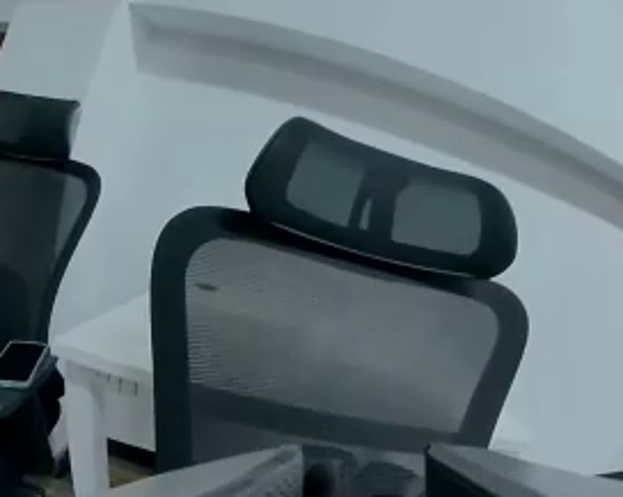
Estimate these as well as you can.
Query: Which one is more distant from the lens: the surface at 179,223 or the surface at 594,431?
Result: surface at 594,431
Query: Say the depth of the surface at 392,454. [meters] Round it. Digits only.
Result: 0.43
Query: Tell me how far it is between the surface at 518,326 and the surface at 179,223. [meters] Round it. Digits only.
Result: 0.48
